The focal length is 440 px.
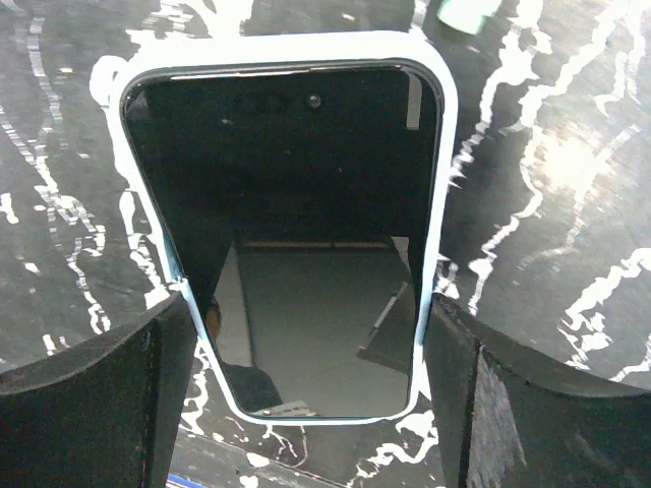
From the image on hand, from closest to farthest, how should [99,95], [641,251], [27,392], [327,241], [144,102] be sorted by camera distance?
[27,392], [144,102], [327,241], [641,251], [99,95]

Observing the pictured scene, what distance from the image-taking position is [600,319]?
157mm

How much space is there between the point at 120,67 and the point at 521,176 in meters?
0.140

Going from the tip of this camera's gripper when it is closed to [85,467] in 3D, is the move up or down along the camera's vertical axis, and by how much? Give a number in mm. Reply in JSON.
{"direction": "down", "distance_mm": 19}

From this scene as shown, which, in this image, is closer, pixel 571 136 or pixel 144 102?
pixel 144 102

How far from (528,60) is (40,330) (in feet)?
0.920

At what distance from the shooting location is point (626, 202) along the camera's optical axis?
0.439 feet

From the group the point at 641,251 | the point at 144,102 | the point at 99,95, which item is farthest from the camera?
the point at 99,95

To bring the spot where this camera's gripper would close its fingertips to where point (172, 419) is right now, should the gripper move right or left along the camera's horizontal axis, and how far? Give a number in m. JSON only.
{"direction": "left", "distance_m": 0.036}

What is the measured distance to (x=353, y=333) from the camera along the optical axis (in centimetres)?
13.6

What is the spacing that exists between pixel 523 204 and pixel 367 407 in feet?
0.289

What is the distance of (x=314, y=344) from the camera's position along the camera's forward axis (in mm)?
140

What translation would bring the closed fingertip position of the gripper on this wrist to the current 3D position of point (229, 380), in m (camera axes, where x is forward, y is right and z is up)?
(0.000, -0.028, -0.027)

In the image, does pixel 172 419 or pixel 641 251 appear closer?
pixel 172 419

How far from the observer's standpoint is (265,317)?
0.437 ft

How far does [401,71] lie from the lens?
3.47 inches

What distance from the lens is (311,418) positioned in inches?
6.43

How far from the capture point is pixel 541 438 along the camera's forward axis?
63 millimetres

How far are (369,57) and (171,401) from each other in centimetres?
9.6

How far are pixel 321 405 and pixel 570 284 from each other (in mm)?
98

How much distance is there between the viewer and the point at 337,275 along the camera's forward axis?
0.122 m

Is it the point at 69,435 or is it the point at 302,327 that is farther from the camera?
the point at 302,327

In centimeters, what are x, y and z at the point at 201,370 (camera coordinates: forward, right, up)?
(23.7, -6.6, -6.8)

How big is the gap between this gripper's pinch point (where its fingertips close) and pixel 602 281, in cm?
10.1

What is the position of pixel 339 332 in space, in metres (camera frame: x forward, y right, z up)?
(0.136, 0.004, -0.028)

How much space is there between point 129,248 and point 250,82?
0.137m

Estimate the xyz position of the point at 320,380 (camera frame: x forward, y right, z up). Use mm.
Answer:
(150, -2, -47)
